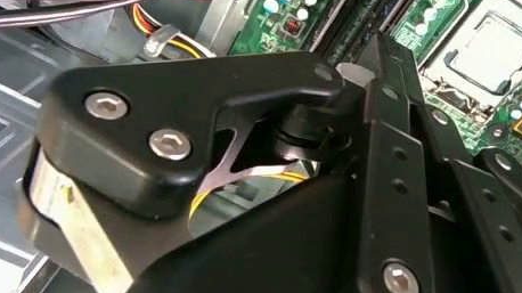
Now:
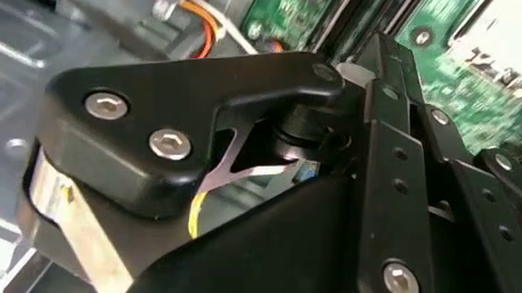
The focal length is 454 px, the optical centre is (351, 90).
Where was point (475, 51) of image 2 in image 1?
[439, 82]
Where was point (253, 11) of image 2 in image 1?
[237, 45]
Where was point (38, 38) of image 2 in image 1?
[40, 69]
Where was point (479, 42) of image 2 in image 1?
[442, 74]
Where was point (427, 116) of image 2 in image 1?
on the gripper
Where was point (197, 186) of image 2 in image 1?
on the gripper
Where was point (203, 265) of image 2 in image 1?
on the gripper
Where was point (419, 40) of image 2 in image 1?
hidden
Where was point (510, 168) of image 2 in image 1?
on the gripper
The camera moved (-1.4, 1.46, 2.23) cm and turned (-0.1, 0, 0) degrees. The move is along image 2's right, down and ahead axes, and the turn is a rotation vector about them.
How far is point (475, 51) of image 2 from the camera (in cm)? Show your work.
In image 1: (439, 82)
Lens distortion: small
Corrected for the turn = (439, 82) rotated by (0.1, 0, 0) degrees = (439, 81)
Parallax in x = 439 - 475 = -36 px
Pixels from centre = 439 - 351 = 88 px
Depth = (focal length × move right - pixels from centre × move ahead) / parallax = (454 × (-1.4) - 88 × 2.23) / (-36) = (-635.6 - 196.24) / (-36) = -831.84 / (-36) = 23.1 cm
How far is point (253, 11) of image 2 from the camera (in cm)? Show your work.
In image 1: (237, 45)
Lens distortion: small
Corrected for the turn = (237, 45) rotated by (0.1, 0, 0) degrees = (237, 44)
Parallax in y = 44 - 11 = 33 px
Pixels from centre = 44 - 90 = -46 px
Depth = (focal length × move down - pixels from centre × move ahead) / parallax = (454 × 1.46 - (-46) × 2.23) / 33 = (662.84 - (-102.58)) / 33 = 765.42 / 33 = 23.2 cm
